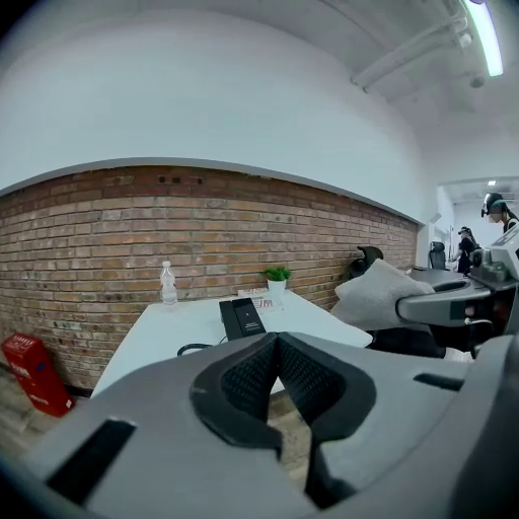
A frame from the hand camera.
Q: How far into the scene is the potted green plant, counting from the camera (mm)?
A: 833 millimetres
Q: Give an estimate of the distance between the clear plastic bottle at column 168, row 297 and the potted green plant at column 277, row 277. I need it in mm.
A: 541 millimetres
